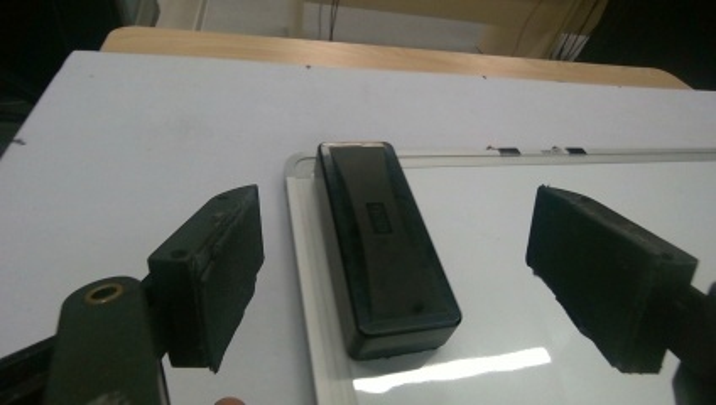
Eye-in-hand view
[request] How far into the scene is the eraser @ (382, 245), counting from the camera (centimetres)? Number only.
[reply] 18.2
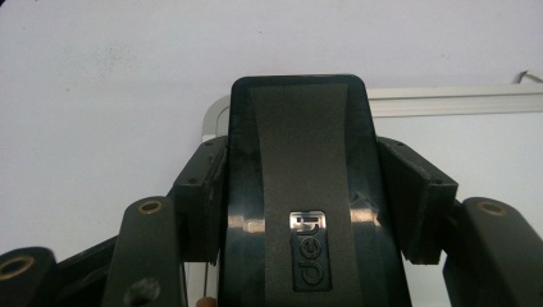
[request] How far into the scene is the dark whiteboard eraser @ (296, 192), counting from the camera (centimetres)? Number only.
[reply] 8.2
